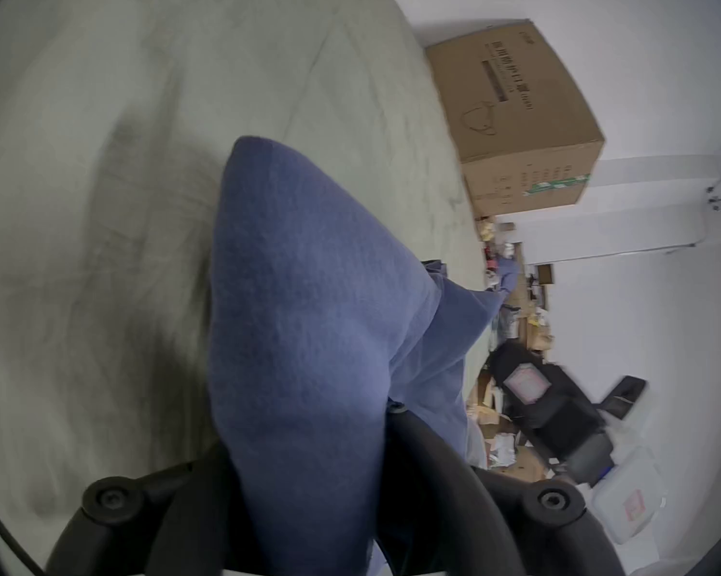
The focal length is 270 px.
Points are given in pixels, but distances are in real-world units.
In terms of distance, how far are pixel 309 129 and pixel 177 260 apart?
0.335 feet

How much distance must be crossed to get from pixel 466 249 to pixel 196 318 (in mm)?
597

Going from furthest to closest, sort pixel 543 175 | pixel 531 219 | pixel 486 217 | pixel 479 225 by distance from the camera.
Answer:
pixel 531 219 > pixel 486 217 > pixel 479 225 > pixel 543 175

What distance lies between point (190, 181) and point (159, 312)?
0.043m

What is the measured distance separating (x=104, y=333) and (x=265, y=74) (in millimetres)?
130

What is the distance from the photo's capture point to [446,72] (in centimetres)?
76.9

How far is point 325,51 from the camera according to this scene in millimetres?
151

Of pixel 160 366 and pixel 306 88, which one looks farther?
pixel 306 88

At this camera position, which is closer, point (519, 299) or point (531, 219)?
point (519, 299)

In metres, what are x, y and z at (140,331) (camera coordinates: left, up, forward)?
(0.060, -0.013, 0.059)

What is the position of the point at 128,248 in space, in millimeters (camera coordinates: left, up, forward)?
(63, 10, 56)

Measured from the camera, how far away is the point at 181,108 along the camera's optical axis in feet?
0.219

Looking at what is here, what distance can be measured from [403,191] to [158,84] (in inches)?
8.65

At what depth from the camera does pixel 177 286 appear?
7.0 centimetres

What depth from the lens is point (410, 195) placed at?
263 mm

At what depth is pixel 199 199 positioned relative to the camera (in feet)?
0.250

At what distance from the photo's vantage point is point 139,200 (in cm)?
5.8

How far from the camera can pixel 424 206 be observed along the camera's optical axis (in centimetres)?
30.4

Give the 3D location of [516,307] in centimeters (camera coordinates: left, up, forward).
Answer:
(-78.3, -10.5, 124.4)

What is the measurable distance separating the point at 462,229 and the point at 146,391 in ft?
1.999

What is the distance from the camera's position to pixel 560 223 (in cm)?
243.4

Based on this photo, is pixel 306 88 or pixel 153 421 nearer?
pixel 153 421

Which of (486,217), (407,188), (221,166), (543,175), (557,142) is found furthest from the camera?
(486,217)
